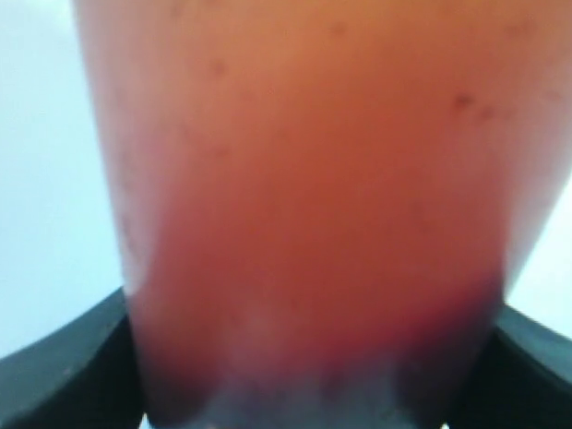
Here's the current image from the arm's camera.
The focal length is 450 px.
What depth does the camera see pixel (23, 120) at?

319 mm

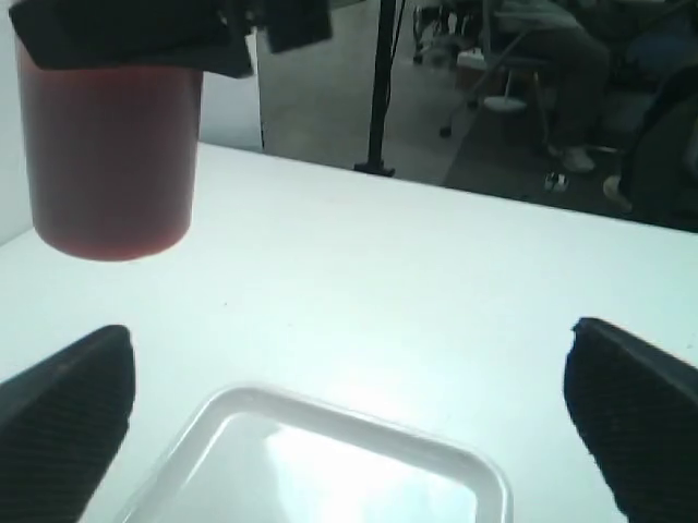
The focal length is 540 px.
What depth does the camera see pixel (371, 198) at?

590 mm

